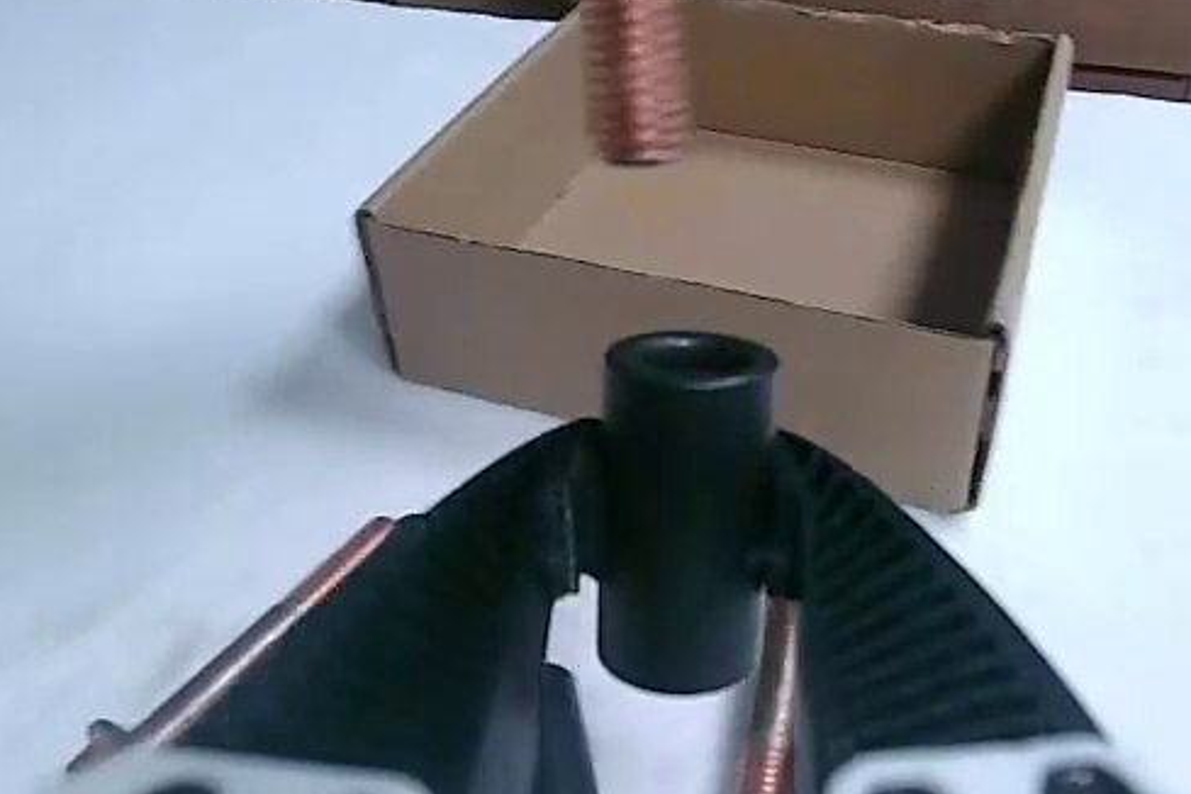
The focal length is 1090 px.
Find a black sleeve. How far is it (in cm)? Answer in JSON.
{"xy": [688, 529], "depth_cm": 12.5}
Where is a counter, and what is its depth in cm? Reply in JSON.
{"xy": [137, 196], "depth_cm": 36.7}
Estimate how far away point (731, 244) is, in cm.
33.8
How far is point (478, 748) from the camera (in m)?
0.082
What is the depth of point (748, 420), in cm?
12.4
